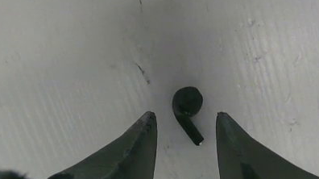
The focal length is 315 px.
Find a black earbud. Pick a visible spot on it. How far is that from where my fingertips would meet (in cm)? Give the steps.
Where the fingertips would meet: at (186, 119), depth ≈ 14.9 cm
Black earbud: at (187, 107), depth ≈ 16.6 cm
Ahead = object depth - fingertip depth = 16.6 - 14.9 = 1.7 cm
Right of the fingertips ≈ 0.0 cm
Down from the fingertips ≈ -0.5 cm
Distance = √(ahead² + right² + down²) = √(1.7² + 0.0² + (-0.5)²) = 1.8 cm
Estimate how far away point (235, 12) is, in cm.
16.2
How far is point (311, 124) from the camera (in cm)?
17.2
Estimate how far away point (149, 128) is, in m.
0.124
